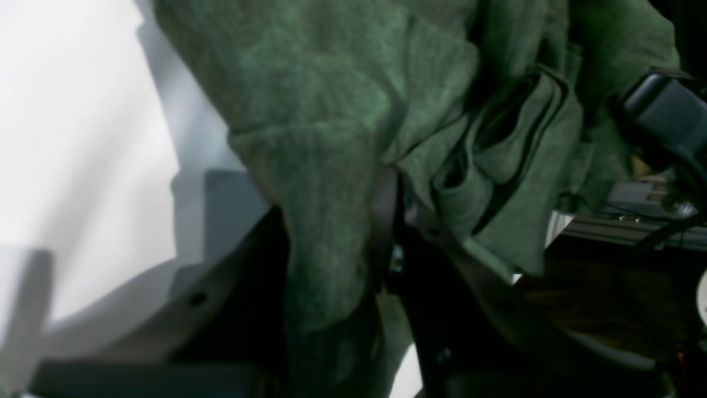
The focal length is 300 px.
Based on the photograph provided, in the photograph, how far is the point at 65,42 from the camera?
74mm

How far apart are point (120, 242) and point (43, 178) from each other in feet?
0.080

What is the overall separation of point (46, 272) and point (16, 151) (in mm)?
32

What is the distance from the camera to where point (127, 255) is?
89mm

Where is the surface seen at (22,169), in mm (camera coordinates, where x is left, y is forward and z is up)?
(81, 71, 8)

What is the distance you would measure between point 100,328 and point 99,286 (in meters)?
0.013

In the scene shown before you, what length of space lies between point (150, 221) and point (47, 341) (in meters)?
0.039

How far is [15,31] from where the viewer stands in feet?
0.222

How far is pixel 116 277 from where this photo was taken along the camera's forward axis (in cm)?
8.8

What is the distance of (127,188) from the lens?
0.087m

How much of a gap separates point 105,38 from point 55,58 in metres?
0.013

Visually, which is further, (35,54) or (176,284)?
(176,284)

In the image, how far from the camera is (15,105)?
2.72 inches

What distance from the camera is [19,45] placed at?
6.8cm

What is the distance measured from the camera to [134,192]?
8.9cm

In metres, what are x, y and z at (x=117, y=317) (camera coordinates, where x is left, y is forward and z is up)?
(0.073, 0.090, -0.035)

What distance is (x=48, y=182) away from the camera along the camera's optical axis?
0.244ft

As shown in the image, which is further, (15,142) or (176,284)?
(176,284)

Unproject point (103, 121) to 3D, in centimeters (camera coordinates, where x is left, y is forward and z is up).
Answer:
(7.0, 8.2, 2.2)

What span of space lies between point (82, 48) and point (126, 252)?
5.7cm
